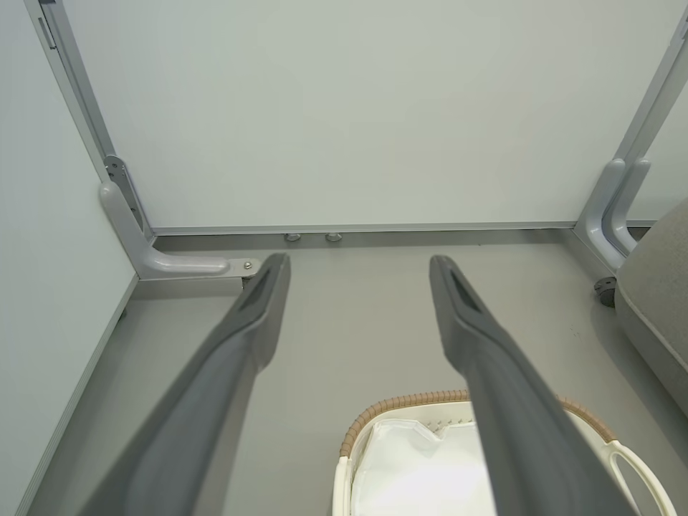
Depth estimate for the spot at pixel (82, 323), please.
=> 468 mm
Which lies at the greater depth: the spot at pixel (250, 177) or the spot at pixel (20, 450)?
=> the spot at pixel (250, 177)
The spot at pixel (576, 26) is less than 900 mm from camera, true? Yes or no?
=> yes
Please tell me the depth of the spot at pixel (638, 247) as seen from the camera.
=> 554 mm
